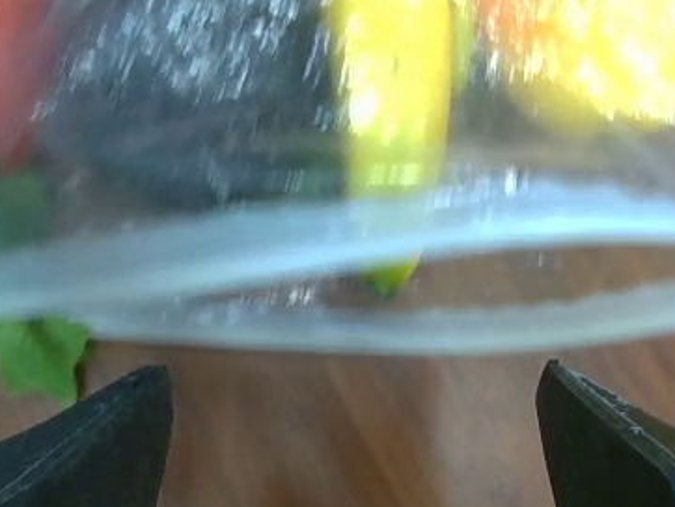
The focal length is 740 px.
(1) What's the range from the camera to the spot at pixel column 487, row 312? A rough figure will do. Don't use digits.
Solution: Twenty-one centimetres
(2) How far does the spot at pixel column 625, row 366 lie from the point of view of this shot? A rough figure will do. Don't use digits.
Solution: Twenty-one centimetres
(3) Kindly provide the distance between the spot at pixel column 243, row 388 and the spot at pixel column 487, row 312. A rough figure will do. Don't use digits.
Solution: Seven centimetres
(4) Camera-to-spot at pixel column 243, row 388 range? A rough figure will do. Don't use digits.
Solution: Twenty centimetres
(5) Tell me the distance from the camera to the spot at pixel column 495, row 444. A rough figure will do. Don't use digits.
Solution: Twenty centimetres
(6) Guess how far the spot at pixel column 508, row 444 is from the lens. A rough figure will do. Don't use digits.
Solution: Twenty centimetres
